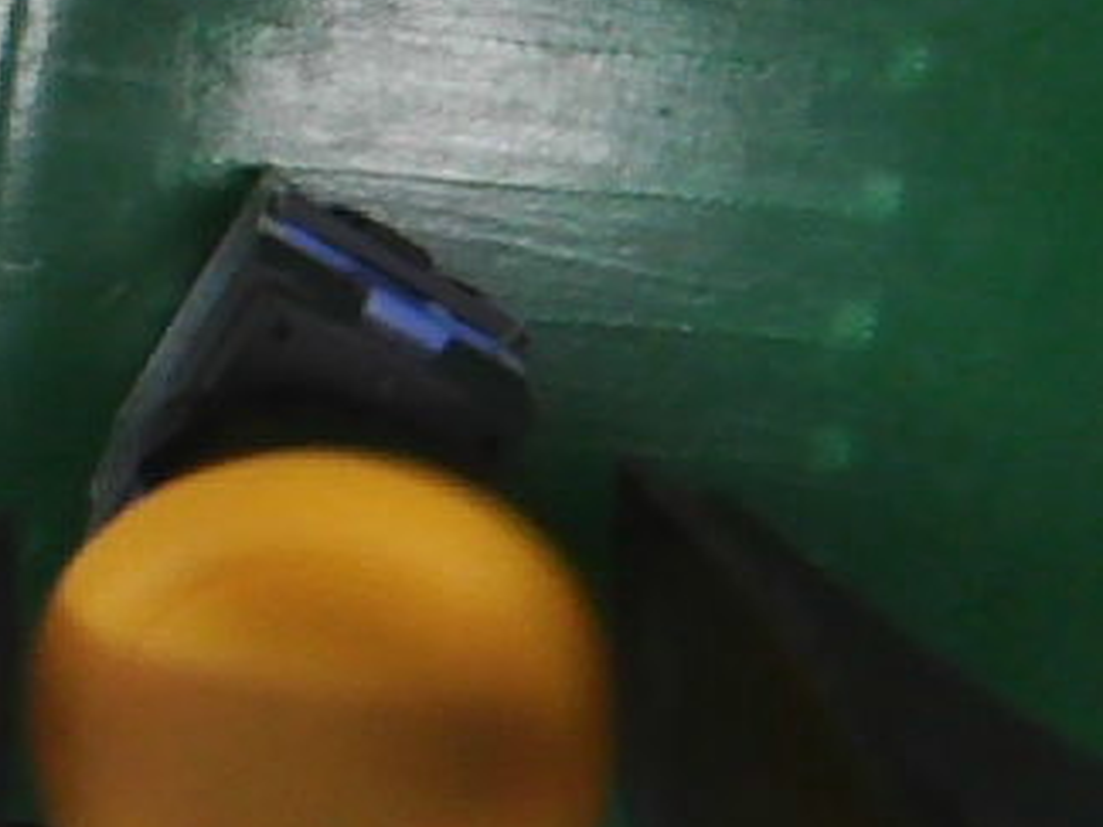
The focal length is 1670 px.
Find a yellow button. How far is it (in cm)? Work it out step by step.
Pixel: (325, 672)
Opposite edges: (32, 719), (611, 719)
Size in pixels = 611 − 32 = 579 px
True size ≈ 4.0 cm
Depth = focal length × true size ÷ size in pixels = 1670 × 4.0 ÷ 579 = 11.5 cm
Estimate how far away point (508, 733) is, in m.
0.114
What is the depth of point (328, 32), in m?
0.178
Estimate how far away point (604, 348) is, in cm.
18.5
